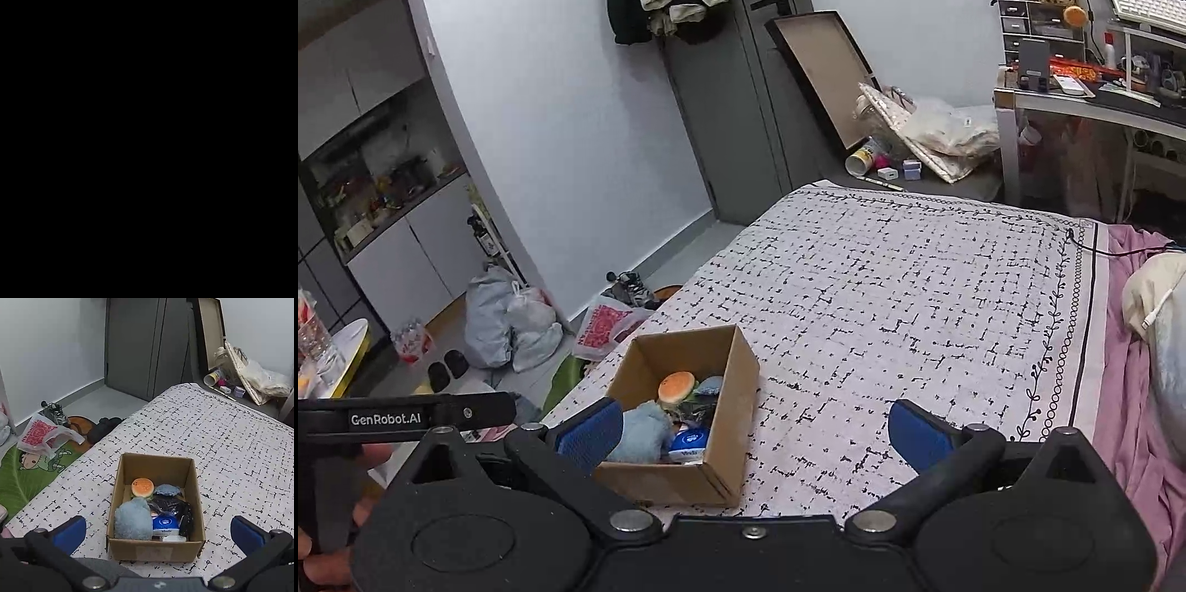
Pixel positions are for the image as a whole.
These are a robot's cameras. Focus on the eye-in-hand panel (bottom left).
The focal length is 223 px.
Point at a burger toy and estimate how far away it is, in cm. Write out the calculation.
Location: (142, 487)
Endpoints: (131, 486), (154, 489)
Size in pixels = √((154 - 131)² + (489 - 486)²) = 23 px
Physical size ≈ 5.1 cm
Depth = focal length × physical size / size in pixels = 223 × 5.1 / 23 = 49.4 cm
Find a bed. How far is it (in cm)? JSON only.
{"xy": [250, 451], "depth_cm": 65.6}
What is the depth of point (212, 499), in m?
0.52
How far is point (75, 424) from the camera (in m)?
1.40
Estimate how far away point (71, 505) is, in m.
0.45
